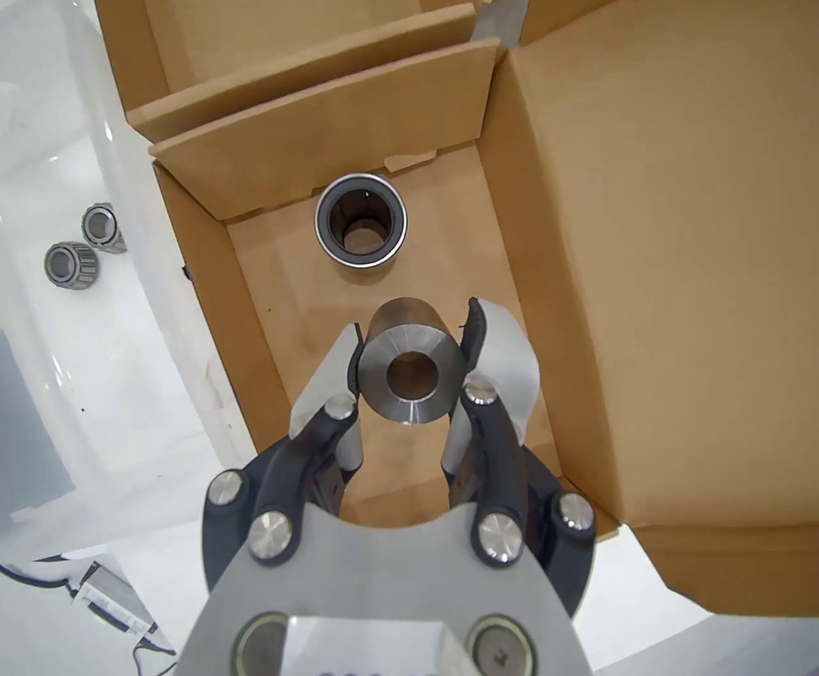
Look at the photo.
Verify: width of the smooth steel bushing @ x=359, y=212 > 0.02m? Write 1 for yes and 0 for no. 1
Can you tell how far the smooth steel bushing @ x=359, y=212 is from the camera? 0.20m
